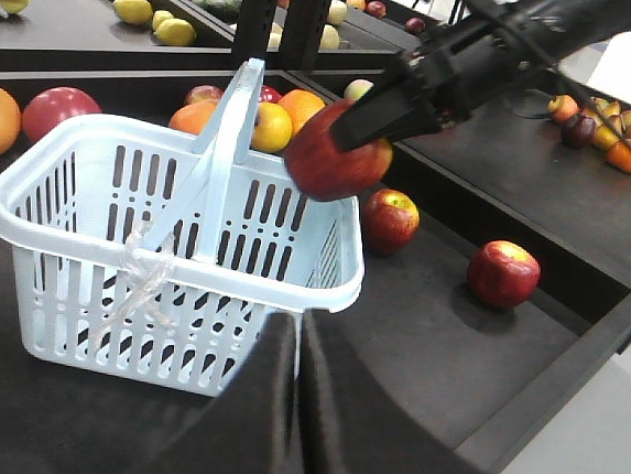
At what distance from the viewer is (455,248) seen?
2.619ft

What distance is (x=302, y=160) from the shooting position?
406mm

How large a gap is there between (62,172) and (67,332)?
0.136 m

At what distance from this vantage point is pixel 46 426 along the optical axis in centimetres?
40.0

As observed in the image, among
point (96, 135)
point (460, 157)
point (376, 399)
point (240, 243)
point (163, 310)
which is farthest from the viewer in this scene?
point (460, 157)

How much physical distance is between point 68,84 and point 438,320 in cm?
58.8

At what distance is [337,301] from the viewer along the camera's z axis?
0.378 metres

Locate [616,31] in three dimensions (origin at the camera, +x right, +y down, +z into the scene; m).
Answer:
(0.205, -0.141, 0.378)

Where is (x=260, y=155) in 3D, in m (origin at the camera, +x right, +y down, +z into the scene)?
(-0.055, -0.079, 0.525)

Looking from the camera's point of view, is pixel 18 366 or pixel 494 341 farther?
pixel 494 341

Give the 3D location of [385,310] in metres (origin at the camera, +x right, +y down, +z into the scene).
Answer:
(0.079, 0.084, 0.633)

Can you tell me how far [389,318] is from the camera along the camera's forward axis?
0.623 metres

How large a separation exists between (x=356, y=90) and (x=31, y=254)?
845mm

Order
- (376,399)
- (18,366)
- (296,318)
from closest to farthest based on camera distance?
1. (376,399)
2. (296,318)
3. (18,366)

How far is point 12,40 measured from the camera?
3.106 feet

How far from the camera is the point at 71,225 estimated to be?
0.489 meters

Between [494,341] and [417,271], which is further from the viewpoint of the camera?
[417,271]

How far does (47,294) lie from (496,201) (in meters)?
0.628

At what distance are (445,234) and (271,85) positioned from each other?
438 mm

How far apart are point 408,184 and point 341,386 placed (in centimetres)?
81.6

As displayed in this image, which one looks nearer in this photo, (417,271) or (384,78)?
(384,78)

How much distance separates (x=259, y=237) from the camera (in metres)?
0.562

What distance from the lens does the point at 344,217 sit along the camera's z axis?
49.6cm
